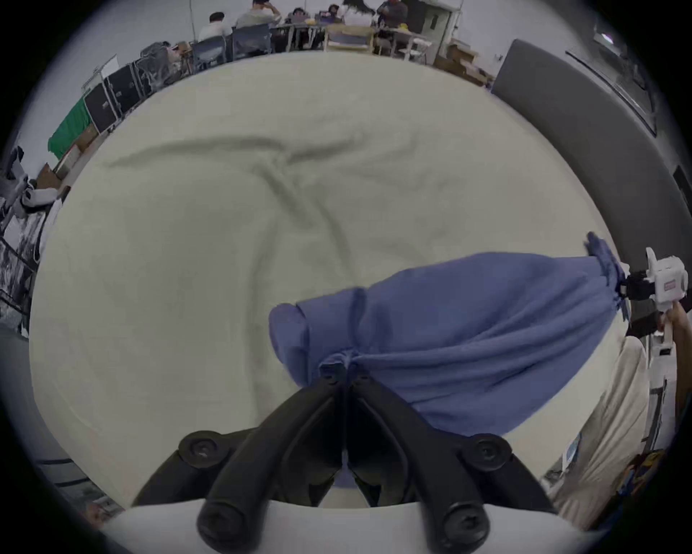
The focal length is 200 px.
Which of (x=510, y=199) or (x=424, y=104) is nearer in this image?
(x=510, y=199)

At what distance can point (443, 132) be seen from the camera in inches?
10.11

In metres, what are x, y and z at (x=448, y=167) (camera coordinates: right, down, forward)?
(0.130, -0.140, 0.215)

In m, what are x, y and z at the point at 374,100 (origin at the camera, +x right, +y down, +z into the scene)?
(0.052, -0.323, 0.280)

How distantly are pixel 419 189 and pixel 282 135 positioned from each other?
0.586 feet

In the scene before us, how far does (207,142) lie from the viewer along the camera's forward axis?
0.20 m

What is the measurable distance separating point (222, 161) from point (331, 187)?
143 millimetres

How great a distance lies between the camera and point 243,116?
0.754 feet

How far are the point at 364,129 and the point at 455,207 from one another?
0.16m

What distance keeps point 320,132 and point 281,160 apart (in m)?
0.07

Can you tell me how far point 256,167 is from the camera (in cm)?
18.6

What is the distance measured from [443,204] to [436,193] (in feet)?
0.04

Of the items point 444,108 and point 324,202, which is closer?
point 324,202

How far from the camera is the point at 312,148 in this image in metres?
0.20

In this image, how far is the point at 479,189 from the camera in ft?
0.68

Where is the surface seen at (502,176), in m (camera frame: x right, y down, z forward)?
(0.245, -0.160, 0.234)

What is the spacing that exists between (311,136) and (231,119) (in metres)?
0.16

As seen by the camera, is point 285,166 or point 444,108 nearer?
point 285,166

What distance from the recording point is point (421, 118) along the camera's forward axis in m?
0.27

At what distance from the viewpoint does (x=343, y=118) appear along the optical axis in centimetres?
23.7

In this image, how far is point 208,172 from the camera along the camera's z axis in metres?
0.18
